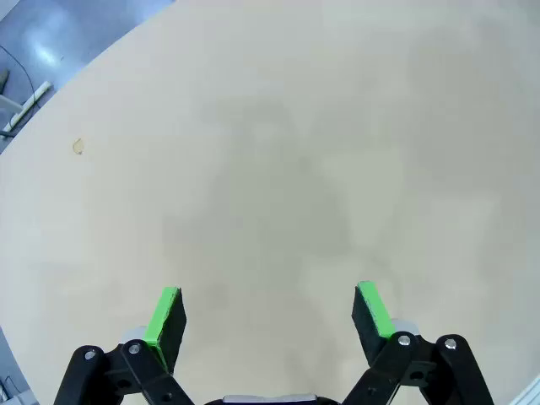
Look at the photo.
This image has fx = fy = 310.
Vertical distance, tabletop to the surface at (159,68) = 0 centimeters
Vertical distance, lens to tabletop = 25 centimeters
